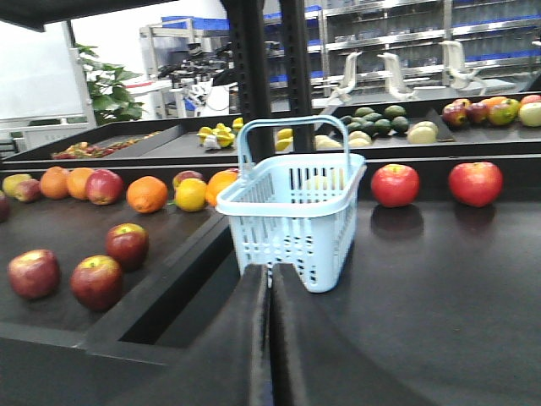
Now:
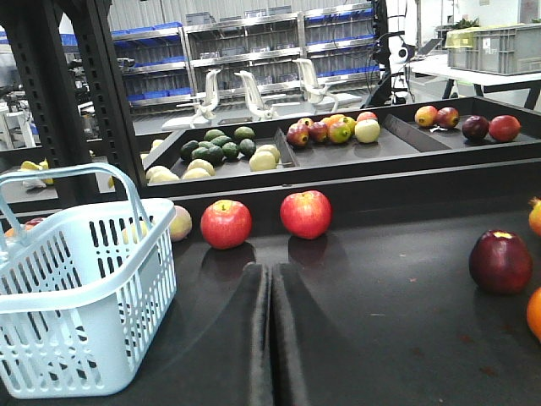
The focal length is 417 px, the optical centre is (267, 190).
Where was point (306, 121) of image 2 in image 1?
[463, 102]
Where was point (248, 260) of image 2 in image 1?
[417, 217]
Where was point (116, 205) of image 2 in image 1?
[311, 157]
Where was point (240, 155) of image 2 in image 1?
[392, 131]
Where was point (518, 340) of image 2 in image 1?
out of view
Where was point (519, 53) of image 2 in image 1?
out of view
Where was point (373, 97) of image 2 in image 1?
[534, 83]
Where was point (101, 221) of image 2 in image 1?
[298, 168]
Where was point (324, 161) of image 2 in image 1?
[485, 140]
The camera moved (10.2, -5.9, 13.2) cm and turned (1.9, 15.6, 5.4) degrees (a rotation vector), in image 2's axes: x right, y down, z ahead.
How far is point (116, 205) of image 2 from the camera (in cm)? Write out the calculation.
Same point in image 1: (311, 157)
Lens distortion: small
With the camera's turn undone = (311, 157) rotated by (-1.9, -15.6, -5.4) degrees = (194, 172)
Parallax in x = 194 - 116 = 78 px
Pixels from centre = 194 - 267 = -73 px
Depth = (focal length · move right - pixels from centre · move ahead) / parallax = (417 · 10.2 - (-73) · 13.2) / 78 = (4253.4 - (-963.6)) / 78 = 5217 / 78 = 66.9 cm
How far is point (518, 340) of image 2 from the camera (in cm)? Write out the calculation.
Same point in image 1: out of view, so can't triangulate
Depth by eye ≈ 48.5 cm
